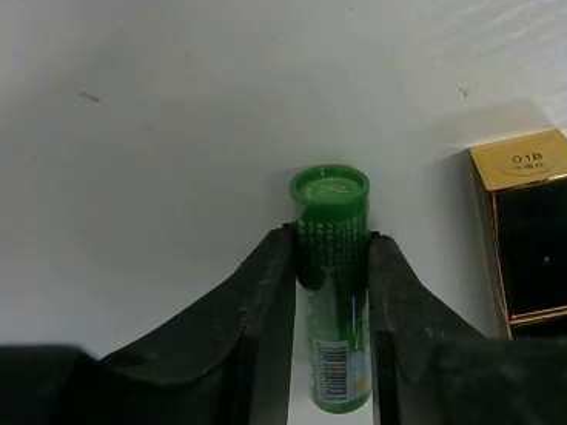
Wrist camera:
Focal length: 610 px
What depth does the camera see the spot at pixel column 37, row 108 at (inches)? 5.9 in
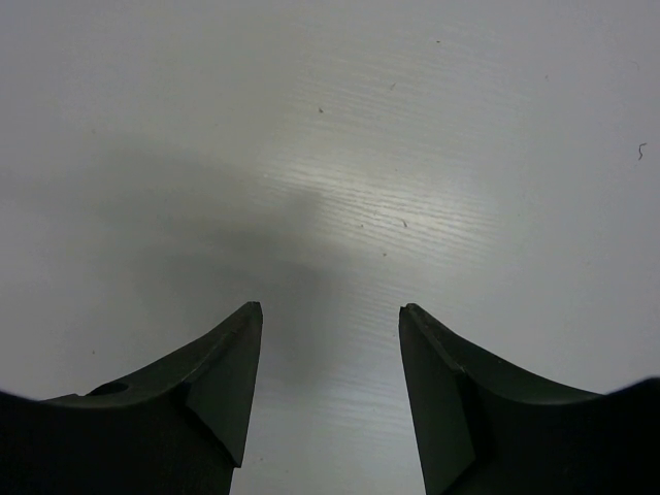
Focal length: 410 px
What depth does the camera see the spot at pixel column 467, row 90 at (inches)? 8.7 in
